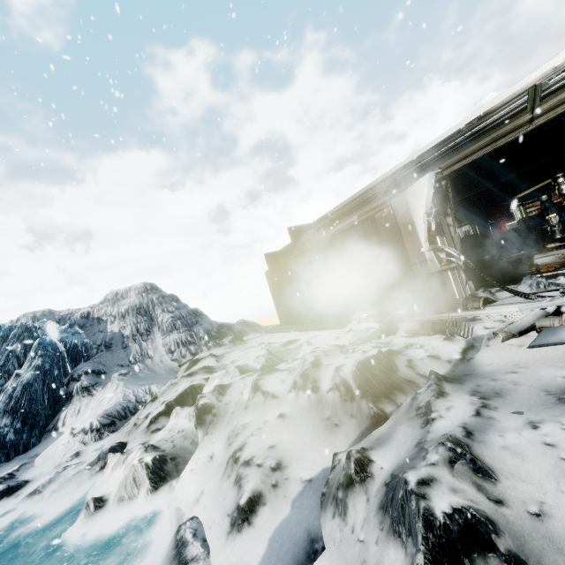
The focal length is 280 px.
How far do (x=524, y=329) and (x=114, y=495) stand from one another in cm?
687

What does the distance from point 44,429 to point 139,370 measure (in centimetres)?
351

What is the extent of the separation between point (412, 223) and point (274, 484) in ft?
18.4

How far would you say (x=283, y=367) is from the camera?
22.4 ft

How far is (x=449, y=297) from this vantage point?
646cm

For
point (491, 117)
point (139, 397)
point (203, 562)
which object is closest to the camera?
point (203, 562)

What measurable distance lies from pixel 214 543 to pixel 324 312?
7978 millimetres

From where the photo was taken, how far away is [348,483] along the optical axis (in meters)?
2.74

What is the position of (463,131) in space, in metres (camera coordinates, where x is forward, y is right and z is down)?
(6.30, 4.05, -3.36)

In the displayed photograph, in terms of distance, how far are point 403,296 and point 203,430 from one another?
5848mm

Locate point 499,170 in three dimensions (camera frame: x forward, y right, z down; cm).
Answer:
(1061, 814, -419)

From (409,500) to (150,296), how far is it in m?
16.4

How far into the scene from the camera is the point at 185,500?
4.11 metres

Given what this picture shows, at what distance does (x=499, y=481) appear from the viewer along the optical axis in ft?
6.34

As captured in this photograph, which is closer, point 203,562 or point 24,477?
point 203,562

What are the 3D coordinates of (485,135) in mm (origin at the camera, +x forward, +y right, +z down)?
(5602, 4035, -2915)

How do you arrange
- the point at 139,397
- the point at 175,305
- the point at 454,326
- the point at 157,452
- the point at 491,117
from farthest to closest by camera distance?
the point at 175,305, the point at 139,397, the point at 491,117, the point at 157,452, the point at 454,326

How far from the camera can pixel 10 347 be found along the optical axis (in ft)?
41.6

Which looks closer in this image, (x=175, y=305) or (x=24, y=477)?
(x=24, y=477)

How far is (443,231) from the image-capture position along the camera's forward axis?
6.19m

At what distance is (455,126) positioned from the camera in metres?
8.20

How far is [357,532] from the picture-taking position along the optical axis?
7.95 feet

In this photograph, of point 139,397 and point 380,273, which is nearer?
point 380,273
